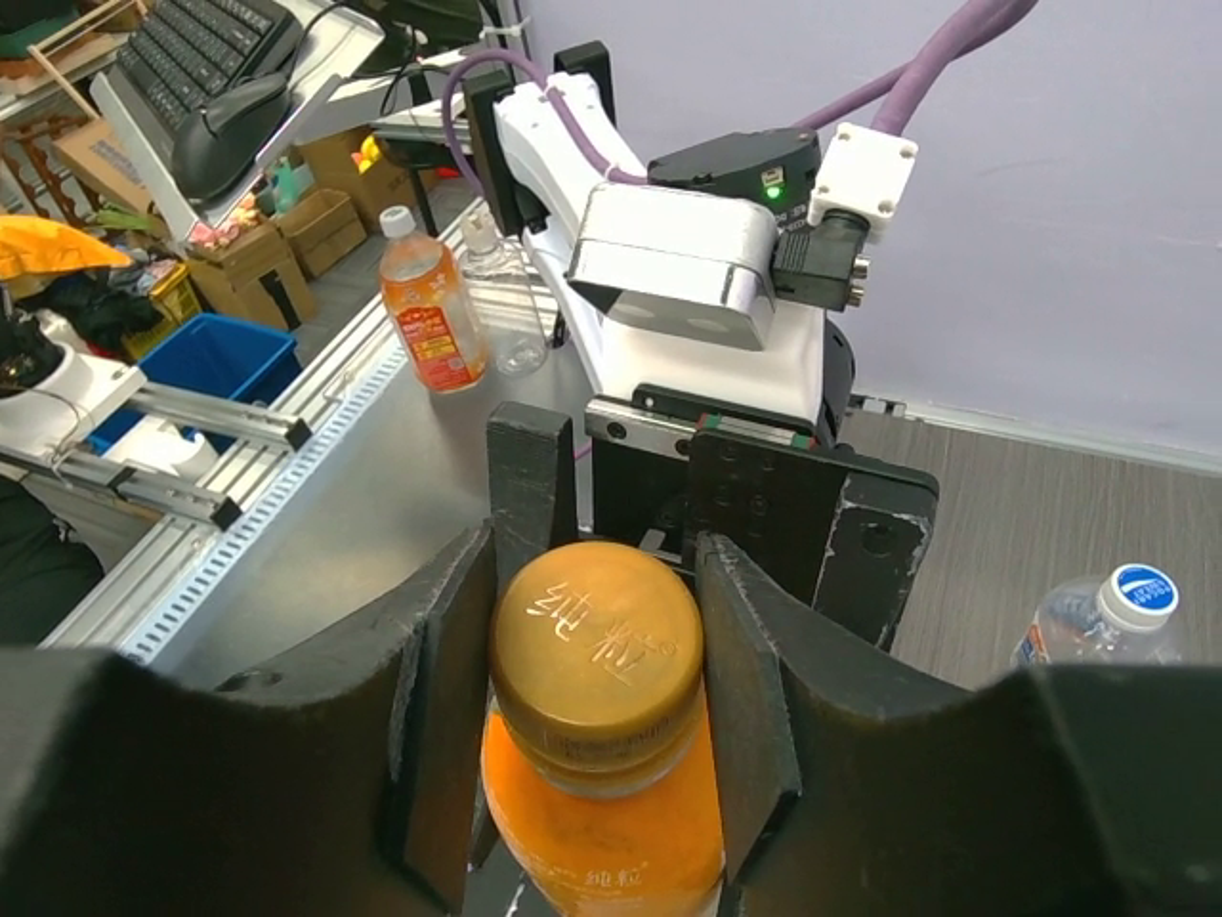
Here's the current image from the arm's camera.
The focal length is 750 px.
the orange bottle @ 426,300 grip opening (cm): 8
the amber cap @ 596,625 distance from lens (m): 0.12
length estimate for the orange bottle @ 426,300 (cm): 20
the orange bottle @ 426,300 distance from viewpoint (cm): 74
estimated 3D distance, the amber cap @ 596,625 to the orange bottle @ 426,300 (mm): 673
